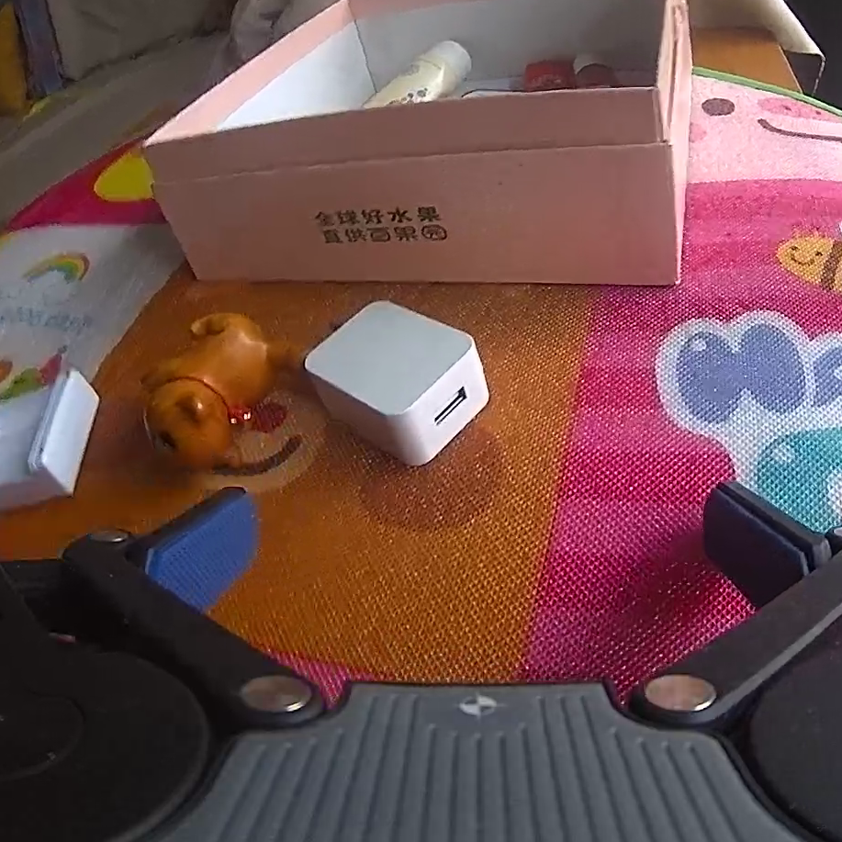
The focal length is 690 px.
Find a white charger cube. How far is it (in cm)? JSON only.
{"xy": [400, 382], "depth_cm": 17.9}
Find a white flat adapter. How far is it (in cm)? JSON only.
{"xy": [47, 437], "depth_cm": 19.8}
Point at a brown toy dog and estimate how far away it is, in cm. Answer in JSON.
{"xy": [207, 396], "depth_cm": 19.2}
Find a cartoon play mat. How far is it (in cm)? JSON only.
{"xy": [791, 281], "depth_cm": 20.5}
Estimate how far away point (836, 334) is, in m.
0.184
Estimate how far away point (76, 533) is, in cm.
18.8
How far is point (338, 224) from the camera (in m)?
0.237
